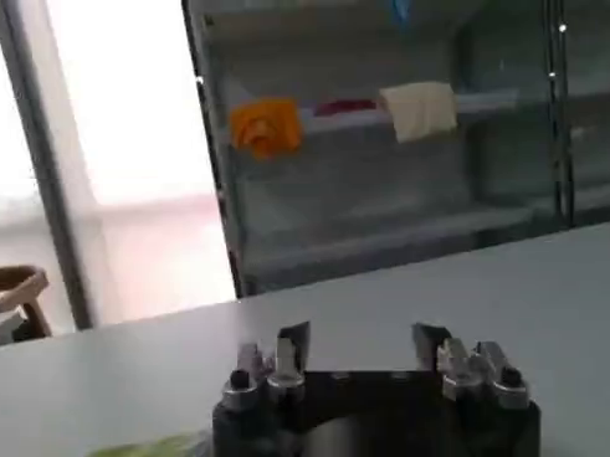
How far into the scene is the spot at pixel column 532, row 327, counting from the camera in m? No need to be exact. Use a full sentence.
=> The estimated depth of the spot at pixel column 532, row 327 from the camera is 0.4 m.
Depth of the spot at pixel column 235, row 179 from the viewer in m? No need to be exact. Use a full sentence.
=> The depth of the spot at pixel column 235, row 179 is 1.5 m.
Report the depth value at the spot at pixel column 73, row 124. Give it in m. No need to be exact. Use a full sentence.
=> The distance between the lens and the spot at pixel column 73, row 124 is 1.6 m.
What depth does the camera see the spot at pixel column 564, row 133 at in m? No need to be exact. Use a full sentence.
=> In this image, the depth of the spot at pixel column 564, row 133 is roughly 1.1 m.
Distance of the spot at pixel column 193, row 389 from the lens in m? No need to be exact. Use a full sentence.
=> Measured from the camera, the spot at pixel column 193, row 389 is 0.4 m away.
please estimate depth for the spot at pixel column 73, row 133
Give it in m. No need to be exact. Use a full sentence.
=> Judging by eye, the spot at pixel column 73, row 133 is 1.6 m from the camera.
